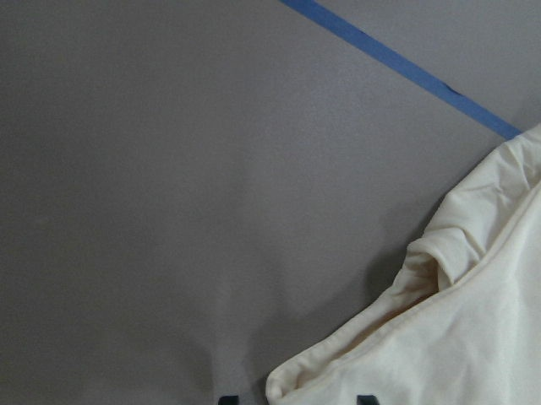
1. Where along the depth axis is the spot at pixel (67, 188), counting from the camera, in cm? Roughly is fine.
15
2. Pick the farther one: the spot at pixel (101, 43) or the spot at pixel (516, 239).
spot at pixel (516, 239)
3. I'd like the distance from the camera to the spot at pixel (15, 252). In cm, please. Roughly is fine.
14
